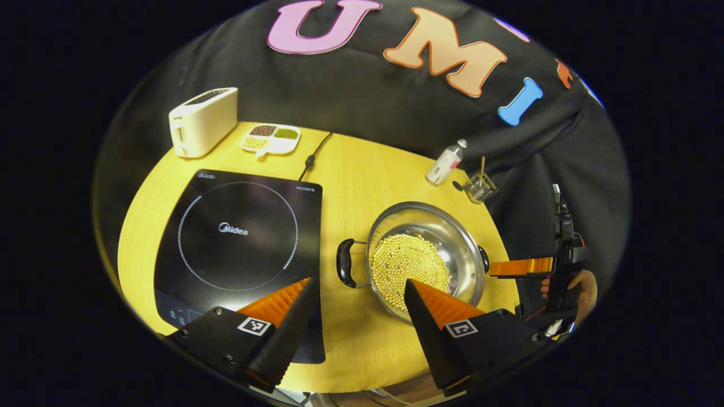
### For this image, determine the depth of the spot at (415,207).
[1] 0.326 m [2] 0.094 m [3] 0.175 m [4] 0.050 m
[1] 0.326 m

### Estimate depth: the spot at (391,169).
[1] 1.076 m [2] 4.675 m [3] 0.516 m [4] 2.243 m
[3] 0.516 m

### Figure out whether the spot at (262,288) or the spot at (248,176) is nearer the camera.
[1] the spot at (262,288) [2] the spot at (248,176)
[1] the spot at (262,288)

### How far are the spot at (248,176) and the spot at (222,198) from each other?
[1] 0.070 m [2] 0.047 m [3] 0.105 m
[1] 0.070 m

### How far back from the lens is the spot at (327,227)?
[1] 0.680 m [2] 0.328 m
[2] 0.328 m

### From this vantage point, how far off is the spot at (378,232)?
[1] 0.519 m [2] 0.285 m
[2] 0.285 m

### I need to know: is the spot at (222,198) over 0.11 m from the camera?
[1] Yes [2] No
[1] Yes

